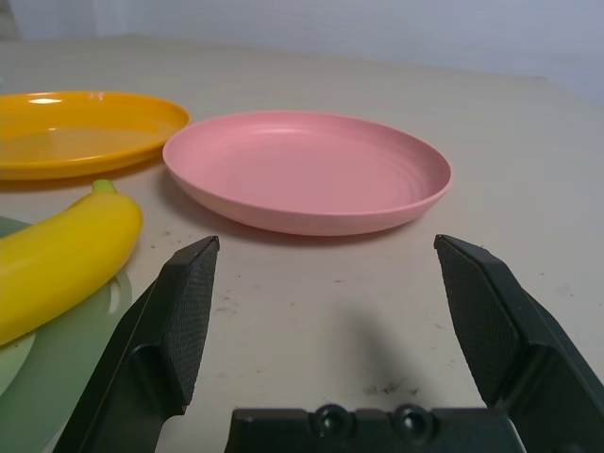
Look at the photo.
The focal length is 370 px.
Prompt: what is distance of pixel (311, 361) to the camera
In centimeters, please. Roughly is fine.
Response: 15 centimetres.

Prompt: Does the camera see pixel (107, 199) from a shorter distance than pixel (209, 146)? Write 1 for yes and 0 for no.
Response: 1

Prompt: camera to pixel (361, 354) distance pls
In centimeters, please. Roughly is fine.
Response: 16 centimetres.

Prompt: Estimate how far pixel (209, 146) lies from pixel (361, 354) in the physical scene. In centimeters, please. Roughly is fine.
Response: 21 centimetres.

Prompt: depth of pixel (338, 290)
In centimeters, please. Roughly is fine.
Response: 19 centimetres.

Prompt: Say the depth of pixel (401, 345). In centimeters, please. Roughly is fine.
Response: 16 centimetres.

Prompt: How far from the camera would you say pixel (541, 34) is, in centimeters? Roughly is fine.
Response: 73 centimetres.

